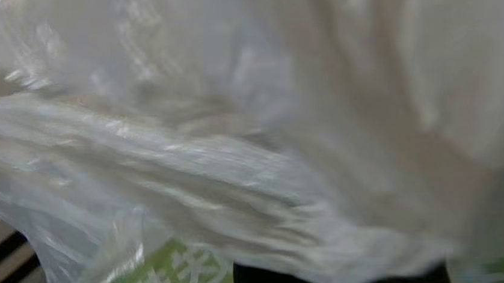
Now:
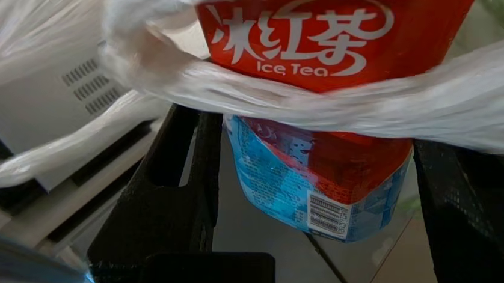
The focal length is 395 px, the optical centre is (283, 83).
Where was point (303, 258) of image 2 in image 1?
out of view
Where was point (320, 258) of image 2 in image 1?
out of view
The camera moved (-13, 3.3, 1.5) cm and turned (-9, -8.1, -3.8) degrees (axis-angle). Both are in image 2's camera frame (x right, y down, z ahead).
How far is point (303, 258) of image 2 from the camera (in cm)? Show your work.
In image 1: out of view, so can't triangulate
Depth by eye: about 94.0 cm
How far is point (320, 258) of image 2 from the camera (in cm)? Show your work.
In image 1: out of view, so can't triangulate
Depth by eye: about 96.4 cm
